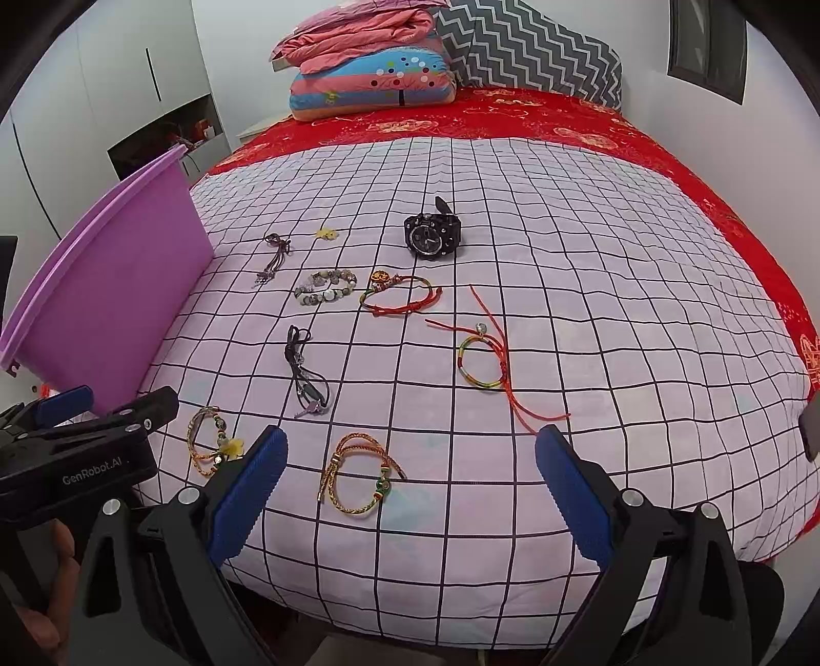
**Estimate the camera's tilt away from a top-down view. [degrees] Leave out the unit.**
39

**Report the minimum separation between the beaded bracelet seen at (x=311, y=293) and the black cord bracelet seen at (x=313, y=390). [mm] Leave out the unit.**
37

